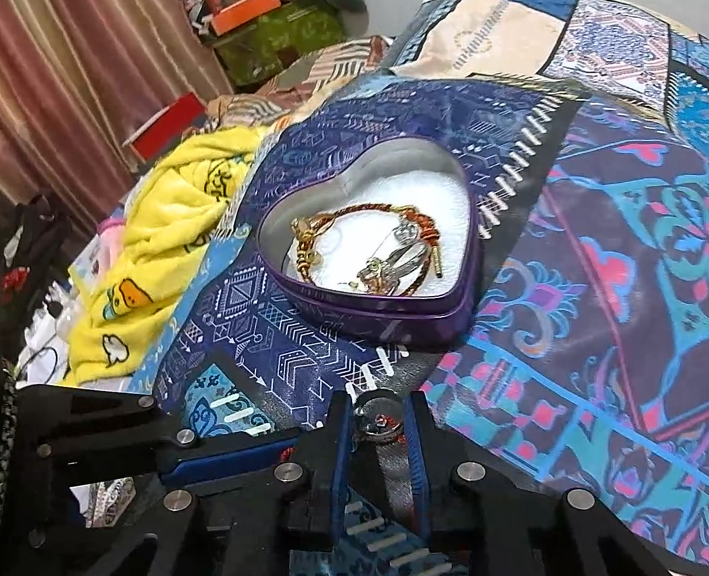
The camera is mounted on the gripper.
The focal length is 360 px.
1. Estimate depth: the yellow blanket at 162,255. Give it in centimeters. Reply in plain English.
In this image, the depth of the yellow blanket at 162,255 is roughly 39.6 cm.
2. Of the patchwork cloth at 674,278 and the point at 209,45, which one is farther from the camera? Reply in plain English.
Depth comparison of the point at 209,45 and the patchwork cloth at 674,278: the farther is the point at 209,45.
3. Give the range difference of the point at 192,188 relative to the point at 385,419. Give it in centimeters. Reply in plain English.
The point at 192,188 sits deeper in the scene than the point at 385,419, by 29.4 cm.
4. what depth is the point at 181,283 at
Give it in centimeters. Reply in plain English.
The camera depth at the point at 181,283 is 37.8 cm.
5. Depth of the point at 191,199 from the viewer in centimeters? Reply in plain English.
The point at 191,199 is at a depth of 41.9 cm.
6. In this image, which is closer: the point at 100,351 or the point at 220,512? Reply in plain English.
Of the point at 100,351 and the point at 220,512, the shallower in depth is the point at 220,512.
7. What's the length of the vector from the yellow blanket at 162,255 to the patchwork cloth at 674,278 in centimeters? Reply in plain English.
Measured point to point, the yellow blanket at 162,255 and the patchwork cloth at 674,278 are 47.1 cm apart.
8. How far are the point at 385,419 and the point at 192,188 from each other in centimeters? Reply in plain English.
Measured point to point, the point at 385,419 and the point at 192,188 are 41.0 cm apart.
